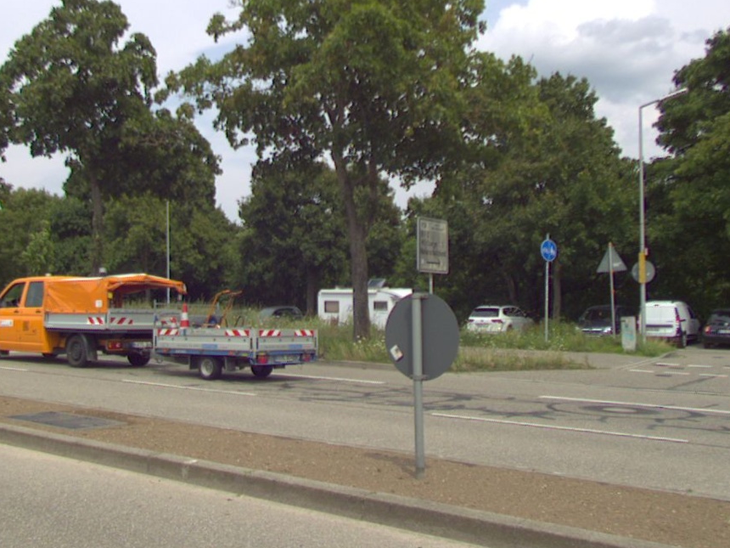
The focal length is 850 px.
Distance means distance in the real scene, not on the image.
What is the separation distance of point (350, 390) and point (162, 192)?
1704 cm

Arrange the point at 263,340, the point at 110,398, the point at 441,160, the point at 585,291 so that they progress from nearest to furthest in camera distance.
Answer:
the point at 110,398
the point at 263,340
the point at 441,160
the point at 585,291

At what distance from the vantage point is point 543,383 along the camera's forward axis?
17729mm

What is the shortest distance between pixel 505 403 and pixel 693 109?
27.8m

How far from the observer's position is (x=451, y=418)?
10.7m

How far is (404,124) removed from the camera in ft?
66.2

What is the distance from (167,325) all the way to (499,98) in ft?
32.8

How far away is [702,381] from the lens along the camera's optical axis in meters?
17.7

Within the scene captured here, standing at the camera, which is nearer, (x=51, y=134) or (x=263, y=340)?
(x=263, y=340)

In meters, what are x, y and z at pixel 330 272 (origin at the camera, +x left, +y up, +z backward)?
(2.02, 0.10, -47.84)

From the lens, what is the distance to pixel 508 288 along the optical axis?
4677cm

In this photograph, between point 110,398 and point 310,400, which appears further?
point 310,400

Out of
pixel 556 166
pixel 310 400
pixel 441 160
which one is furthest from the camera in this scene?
pixel 556 166

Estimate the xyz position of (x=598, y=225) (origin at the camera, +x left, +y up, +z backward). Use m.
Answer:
(-11.29, 2.33, -43.60)

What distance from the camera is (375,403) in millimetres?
12497

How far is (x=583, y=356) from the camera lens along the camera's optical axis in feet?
76.8

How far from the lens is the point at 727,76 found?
37.4m

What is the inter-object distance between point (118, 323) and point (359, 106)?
31.3ft

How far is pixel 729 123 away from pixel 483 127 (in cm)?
1543

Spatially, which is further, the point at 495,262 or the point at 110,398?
the point at 495,262

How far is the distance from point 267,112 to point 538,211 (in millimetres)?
17616

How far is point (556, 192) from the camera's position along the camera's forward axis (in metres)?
38.3

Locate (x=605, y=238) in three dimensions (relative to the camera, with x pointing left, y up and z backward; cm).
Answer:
(-1027, 149, -3846)
